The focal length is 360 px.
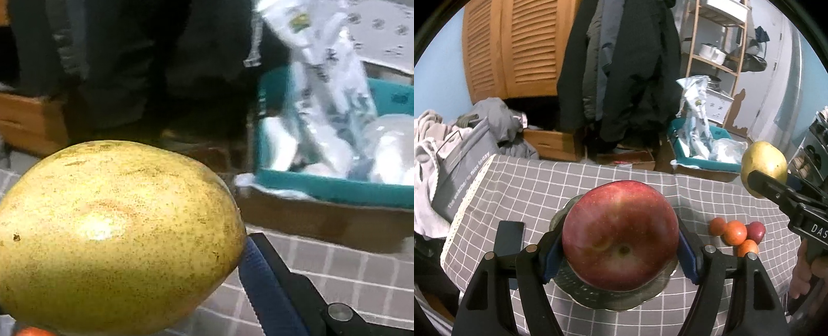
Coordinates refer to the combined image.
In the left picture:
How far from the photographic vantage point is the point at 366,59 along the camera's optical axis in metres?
0.679

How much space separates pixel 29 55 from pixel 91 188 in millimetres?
631

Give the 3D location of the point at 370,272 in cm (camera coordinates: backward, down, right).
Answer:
(-35.0, 11.0, 18.0)

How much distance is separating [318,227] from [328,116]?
0.568 ft

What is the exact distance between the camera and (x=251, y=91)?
24.92 inches

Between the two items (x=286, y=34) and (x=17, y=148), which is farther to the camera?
(x=17, y=148)

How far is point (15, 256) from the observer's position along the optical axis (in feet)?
0.264

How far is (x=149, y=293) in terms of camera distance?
8.6 centimetres

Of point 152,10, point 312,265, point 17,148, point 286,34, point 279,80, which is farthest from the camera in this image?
point 17,148

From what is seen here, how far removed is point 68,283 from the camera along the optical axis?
0.264ft

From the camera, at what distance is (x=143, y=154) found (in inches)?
4.04

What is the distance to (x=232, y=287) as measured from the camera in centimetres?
35.0

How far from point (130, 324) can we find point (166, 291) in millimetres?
14

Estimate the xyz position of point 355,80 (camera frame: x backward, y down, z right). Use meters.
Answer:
(-0.600, -0.146, 0.274)

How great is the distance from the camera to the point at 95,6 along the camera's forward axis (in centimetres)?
47.2

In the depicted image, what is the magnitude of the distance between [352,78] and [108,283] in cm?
61.4

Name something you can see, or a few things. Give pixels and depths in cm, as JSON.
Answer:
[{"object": "large yellow pear", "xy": [115, 239], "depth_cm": 8.4}]

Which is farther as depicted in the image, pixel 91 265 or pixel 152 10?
pixel 152 10
